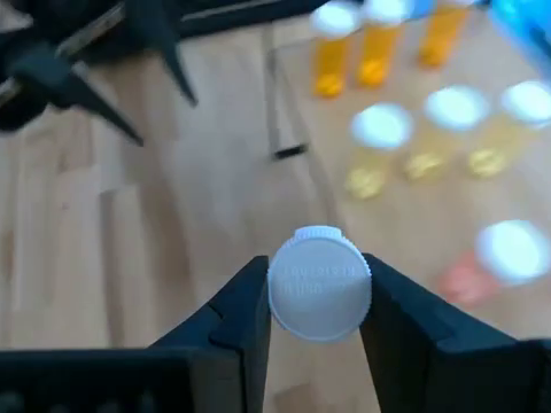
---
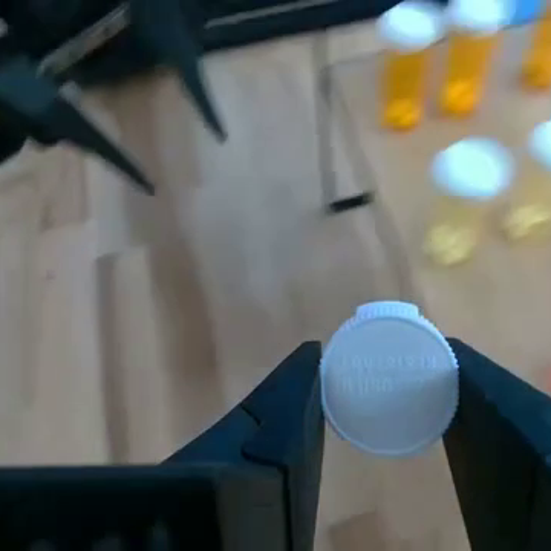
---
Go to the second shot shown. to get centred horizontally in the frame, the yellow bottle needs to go left.
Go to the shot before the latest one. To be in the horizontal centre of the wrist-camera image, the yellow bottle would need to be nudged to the left.
